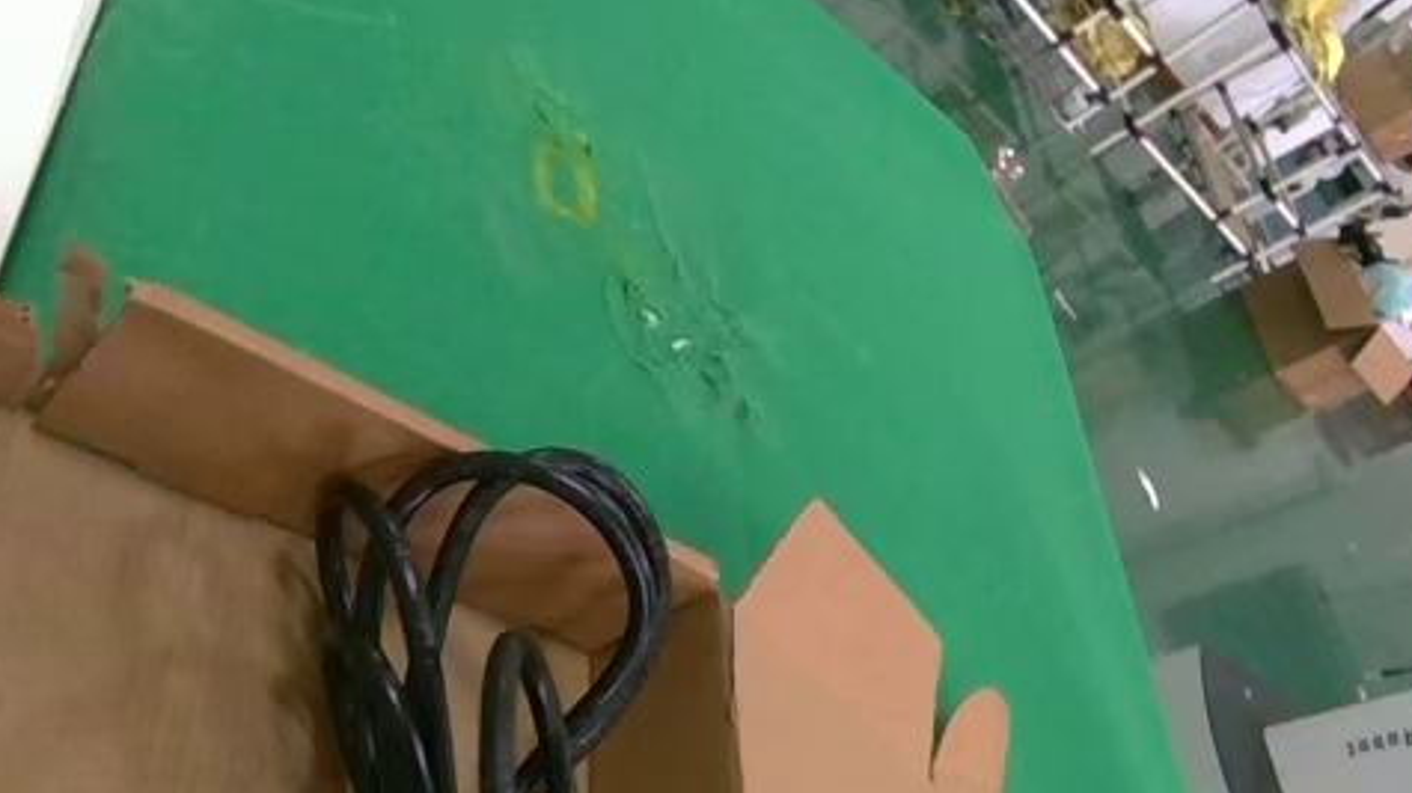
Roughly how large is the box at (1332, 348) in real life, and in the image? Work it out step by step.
Physical size: about 60.6 cm
Edges: (1284, 268), (1359, 393)
Apparent size = sqrt((1359 - 1284)^2 + (393 - 268)^2) = 146 px
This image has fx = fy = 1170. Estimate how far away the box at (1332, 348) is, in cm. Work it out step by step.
Distance from the camera = focal length * physical size / apparent size = 1170 * 60.6 / 146 = 485.6 cm
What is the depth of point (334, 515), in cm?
28.6
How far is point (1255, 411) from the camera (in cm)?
434.2
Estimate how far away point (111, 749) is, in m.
0.24
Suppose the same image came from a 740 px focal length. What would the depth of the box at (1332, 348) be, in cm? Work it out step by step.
Distance from the camera = focal length * physical size / apparent size = 740 * 60.6 / 146 = 307.2 cm
